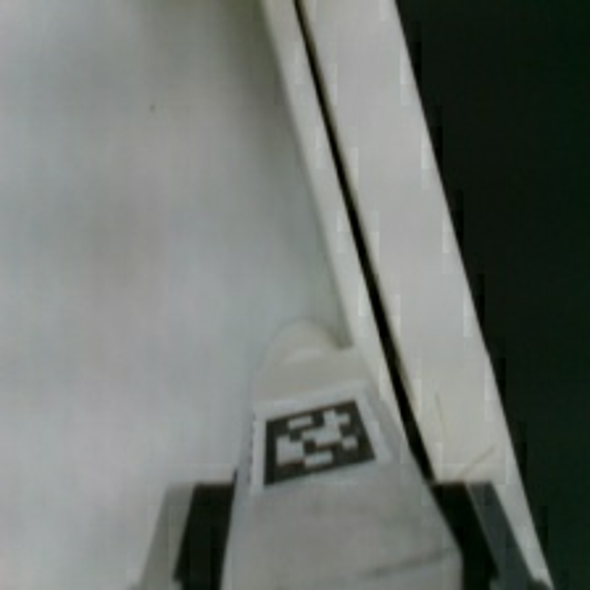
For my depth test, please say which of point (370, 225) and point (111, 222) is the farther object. point (111, 222)
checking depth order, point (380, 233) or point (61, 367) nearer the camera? point (380, 233)
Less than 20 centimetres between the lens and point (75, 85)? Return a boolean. true
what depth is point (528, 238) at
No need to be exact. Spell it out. fourteen centimetres
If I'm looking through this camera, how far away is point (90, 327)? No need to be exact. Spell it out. fourteen centimetres
